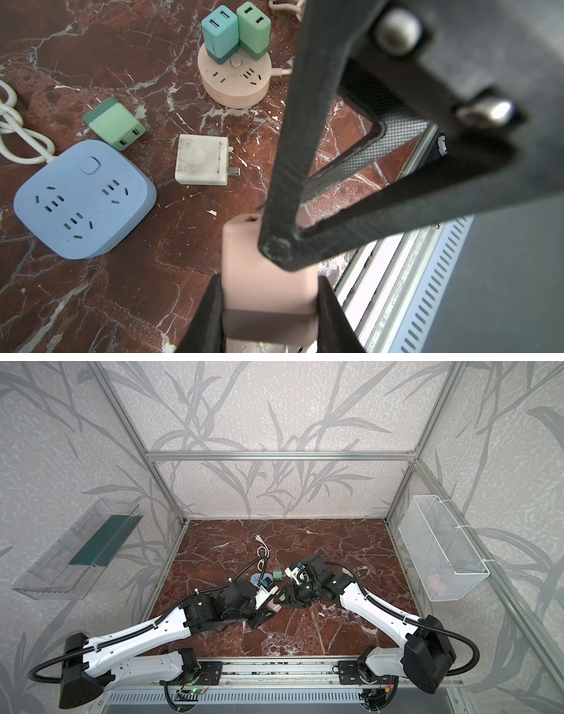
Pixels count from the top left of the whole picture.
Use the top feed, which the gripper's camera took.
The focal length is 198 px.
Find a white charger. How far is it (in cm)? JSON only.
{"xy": [202, 160], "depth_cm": 23.3}
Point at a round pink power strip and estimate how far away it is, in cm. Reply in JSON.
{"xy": [234, 79], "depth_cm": 27.0}
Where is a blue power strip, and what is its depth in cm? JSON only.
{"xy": [82, 198], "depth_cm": 20.2}
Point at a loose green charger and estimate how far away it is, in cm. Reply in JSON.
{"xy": [114, 123], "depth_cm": 22.9}
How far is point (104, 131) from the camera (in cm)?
22.5
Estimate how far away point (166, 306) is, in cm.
22.0
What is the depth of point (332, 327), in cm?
6.5
